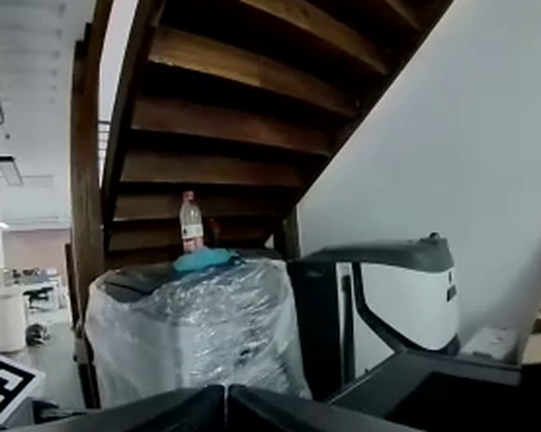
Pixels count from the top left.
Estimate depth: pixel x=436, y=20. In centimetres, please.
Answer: about 122.3 centimetres
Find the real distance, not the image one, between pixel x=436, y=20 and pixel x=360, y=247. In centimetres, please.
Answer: about 114.0 centimetres
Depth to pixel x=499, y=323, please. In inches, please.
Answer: about 44.2 inches
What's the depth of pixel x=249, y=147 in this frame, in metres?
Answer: about 1.484 metres
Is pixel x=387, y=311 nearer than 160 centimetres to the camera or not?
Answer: yes
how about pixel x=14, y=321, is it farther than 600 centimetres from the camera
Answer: no
